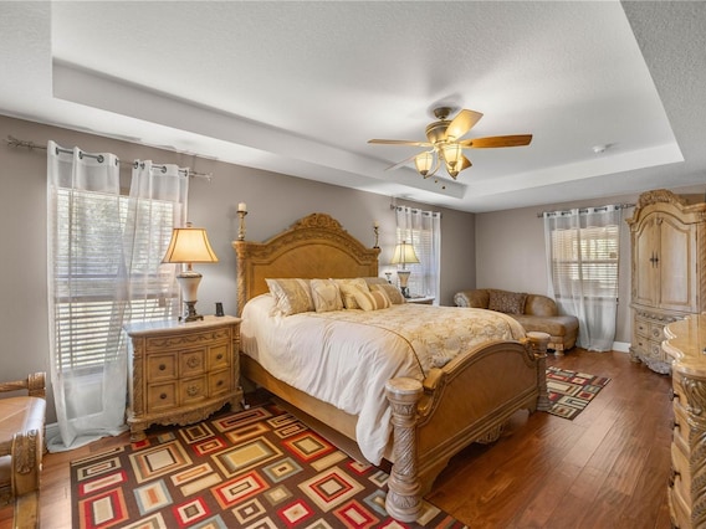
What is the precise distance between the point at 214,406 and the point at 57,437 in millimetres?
1085

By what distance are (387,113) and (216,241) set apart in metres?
2.03

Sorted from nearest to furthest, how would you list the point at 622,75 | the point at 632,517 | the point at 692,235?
the point at 632,517 → the point at 622,75 → the point at 692,235

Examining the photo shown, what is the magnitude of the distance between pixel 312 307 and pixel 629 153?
3828 millimetres

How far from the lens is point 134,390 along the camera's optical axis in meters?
2.42

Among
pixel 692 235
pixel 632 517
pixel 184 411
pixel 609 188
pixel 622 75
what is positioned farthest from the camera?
pixel 609 188

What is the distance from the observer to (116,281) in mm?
2644

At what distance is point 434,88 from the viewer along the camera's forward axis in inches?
91.7

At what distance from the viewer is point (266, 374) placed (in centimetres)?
297

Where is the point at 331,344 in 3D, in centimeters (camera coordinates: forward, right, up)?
(225, -15, -55)

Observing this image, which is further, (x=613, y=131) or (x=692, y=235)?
(x=692, y=235)

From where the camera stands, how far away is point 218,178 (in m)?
3.31

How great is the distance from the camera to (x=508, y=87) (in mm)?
2308

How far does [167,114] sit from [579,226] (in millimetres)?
5665

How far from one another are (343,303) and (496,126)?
2.16 m

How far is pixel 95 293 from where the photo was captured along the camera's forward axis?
8.41 ft

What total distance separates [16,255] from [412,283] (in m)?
4.43

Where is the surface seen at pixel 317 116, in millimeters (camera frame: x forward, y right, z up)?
(2796, -301, 1262)

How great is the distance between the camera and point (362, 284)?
3523 mm

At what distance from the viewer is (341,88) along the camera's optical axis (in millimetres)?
2361

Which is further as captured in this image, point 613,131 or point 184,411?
point 613,131

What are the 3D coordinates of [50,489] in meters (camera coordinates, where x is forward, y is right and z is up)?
(1.94, -1.78, -1.33)

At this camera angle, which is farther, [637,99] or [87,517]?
[637,99]
